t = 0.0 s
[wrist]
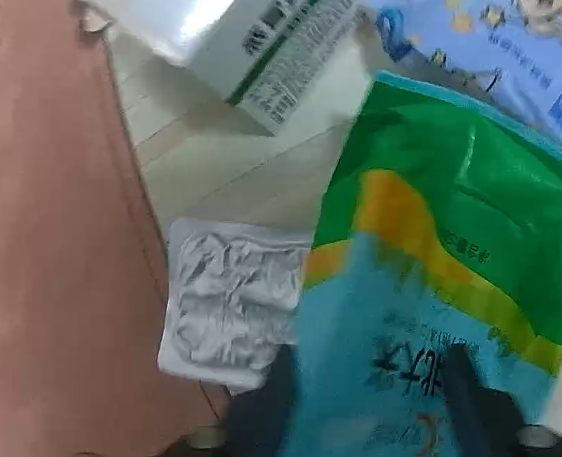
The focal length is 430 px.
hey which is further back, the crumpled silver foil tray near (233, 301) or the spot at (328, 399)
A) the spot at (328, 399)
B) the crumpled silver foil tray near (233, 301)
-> B
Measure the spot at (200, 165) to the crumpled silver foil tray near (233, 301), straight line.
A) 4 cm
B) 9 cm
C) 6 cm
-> B
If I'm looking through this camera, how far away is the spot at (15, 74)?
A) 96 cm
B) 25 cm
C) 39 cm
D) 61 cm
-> C
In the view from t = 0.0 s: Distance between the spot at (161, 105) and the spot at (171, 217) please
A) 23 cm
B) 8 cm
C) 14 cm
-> B
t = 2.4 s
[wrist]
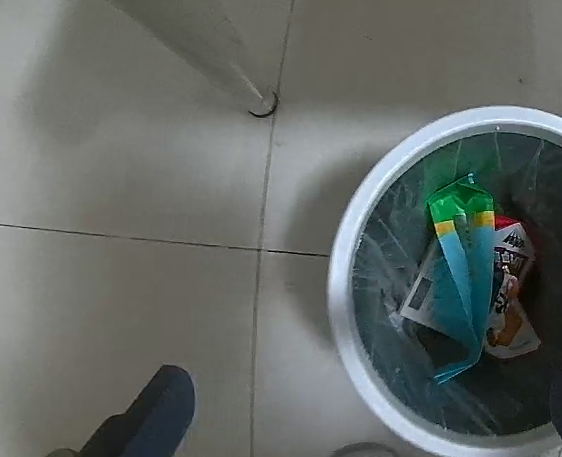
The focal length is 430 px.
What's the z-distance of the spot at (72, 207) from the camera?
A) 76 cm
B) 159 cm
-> A
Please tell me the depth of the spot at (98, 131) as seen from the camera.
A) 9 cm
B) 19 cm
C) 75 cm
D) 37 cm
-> C
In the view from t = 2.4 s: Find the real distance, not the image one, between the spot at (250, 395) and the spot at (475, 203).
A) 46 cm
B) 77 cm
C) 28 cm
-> A
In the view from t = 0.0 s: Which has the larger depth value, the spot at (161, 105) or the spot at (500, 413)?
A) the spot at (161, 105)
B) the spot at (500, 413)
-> A
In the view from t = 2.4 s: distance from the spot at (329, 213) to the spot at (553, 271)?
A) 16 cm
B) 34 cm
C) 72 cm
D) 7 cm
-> B
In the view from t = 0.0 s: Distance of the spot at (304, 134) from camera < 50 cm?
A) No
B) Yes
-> B
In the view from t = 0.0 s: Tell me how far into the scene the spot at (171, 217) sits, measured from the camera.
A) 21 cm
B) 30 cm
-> B
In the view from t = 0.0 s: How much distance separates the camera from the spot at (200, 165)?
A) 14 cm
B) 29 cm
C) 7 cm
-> B
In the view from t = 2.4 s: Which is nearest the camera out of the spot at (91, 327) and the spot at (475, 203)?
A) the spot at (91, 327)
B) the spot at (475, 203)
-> B
